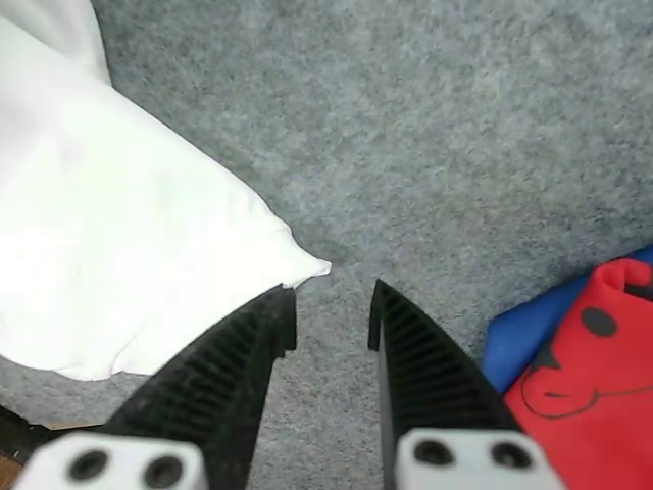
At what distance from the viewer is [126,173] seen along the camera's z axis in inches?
6.83

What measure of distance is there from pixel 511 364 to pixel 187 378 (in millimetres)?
135

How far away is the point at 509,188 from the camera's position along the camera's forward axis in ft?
0.55

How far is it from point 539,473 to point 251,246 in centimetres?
13.3

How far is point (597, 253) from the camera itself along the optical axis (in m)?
0.18

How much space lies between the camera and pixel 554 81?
0.485 feet

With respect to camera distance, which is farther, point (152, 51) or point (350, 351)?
point (350, 351)

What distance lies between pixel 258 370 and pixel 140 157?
102 mm

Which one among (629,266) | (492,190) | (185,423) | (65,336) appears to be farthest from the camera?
(65,336)

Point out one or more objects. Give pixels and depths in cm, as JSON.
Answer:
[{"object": "white shirt", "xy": [113, 225], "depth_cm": 18.5}, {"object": "blue shirt", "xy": [520, 341], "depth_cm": 17.8}, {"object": "red shirt", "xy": [587, 378], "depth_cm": 16.0}]

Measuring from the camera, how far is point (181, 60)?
0.15 metres

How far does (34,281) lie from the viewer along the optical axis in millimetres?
202

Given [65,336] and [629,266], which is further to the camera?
[65,336]

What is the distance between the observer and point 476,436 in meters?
0.08

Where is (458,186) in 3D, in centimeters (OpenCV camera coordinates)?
(5.0, -2.0, 16.9)

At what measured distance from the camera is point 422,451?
75 millimetres

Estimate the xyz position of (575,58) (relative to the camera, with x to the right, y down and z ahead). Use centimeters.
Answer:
(7.9, -5.6, 14.4)

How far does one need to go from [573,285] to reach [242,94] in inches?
5.54
